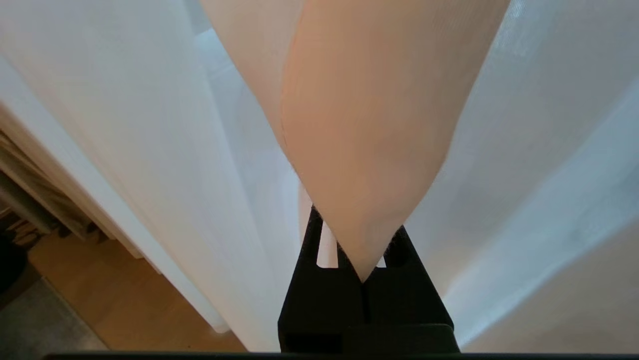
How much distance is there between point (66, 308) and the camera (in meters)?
1.238

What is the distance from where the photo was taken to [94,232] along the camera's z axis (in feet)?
4.661

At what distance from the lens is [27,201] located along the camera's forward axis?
1261mm

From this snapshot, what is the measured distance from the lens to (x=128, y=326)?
3.890 ft

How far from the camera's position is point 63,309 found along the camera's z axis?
123.6 cm

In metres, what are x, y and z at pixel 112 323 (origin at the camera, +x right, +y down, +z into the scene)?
(-0.761, 0.513, 1.196)

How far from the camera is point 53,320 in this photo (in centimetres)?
121.3

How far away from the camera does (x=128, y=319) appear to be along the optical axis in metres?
1.204

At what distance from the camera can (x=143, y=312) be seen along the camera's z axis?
3.994ft

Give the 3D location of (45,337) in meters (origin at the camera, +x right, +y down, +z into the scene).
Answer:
(-0.988, 0.555, 1.176)

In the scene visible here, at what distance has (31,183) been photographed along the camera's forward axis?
3.750 feet

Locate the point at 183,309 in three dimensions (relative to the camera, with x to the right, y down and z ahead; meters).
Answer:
(-0.505, 0.468, 1.218)
